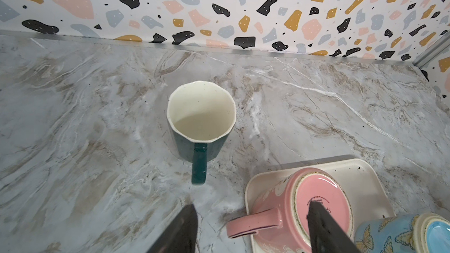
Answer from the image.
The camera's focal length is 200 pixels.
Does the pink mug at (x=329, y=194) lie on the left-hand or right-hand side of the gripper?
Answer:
right
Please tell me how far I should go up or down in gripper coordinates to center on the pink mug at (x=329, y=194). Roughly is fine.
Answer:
10 cm down
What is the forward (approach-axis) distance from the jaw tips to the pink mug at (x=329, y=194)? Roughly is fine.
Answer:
10 cm
